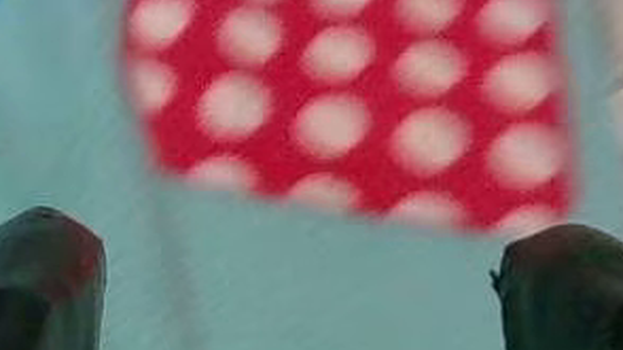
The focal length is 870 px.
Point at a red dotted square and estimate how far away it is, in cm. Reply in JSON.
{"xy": [340, 49], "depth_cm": 26.3}
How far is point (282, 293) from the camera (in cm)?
20.1
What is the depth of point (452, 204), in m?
0.232
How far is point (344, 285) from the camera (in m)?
0.207
